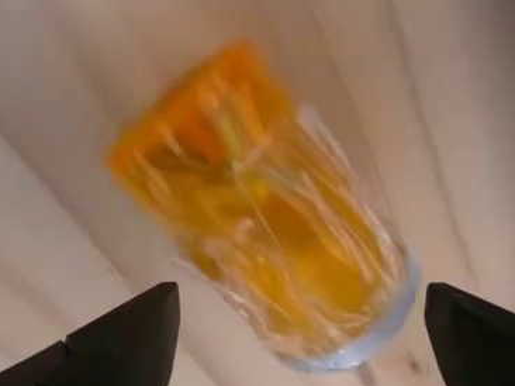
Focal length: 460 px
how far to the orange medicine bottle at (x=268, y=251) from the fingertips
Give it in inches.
0.6

